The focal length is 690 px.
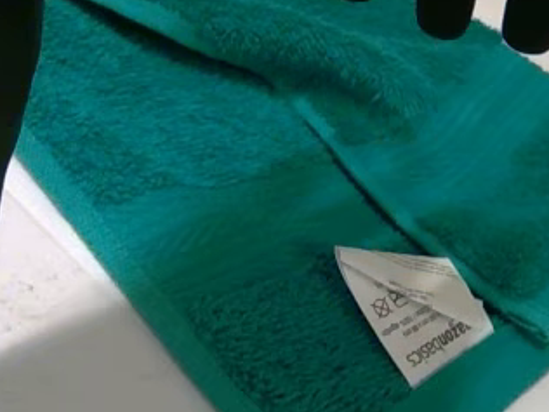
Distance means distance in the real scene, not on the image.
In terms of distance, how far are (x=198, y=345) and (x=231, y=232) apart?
4.3 centimetres

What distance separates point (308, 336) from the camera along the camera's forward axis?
0.183 metres

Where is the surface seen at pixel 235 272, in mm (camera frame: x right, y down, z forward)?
(-11, 19, 191)

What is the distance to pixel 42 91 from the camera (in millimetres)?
217

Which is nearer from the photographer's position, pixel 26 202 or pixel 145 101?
pixel 26 202

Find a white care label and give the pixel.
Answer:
(416, 313)

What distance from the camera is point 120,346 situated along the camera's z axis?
0.161m

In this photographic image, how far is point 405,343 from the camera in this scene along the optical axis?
0.637ft

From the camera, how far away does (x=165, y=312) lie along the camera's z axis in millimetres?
172

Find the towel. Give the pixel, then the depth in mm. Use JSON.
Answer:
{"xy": [223, 192], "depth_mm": 212}

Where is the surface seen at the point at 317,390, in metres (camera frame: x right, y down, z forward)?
(0.011, 0.047, 0.170)

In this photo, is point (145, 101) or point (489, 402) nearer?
point (489, 402)

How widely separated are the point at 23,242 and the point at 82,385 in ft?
0.139

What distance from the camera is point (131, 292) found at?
173 mm

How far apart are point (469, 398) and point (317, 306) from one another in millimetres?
52

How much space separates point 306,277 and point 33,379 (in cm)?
8.2

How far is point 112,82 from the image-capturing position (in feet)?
0.758

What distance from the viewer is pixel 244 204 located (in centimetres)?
21.2

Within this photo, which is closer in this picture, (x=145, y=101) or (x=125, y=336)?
(x=125, y=336)
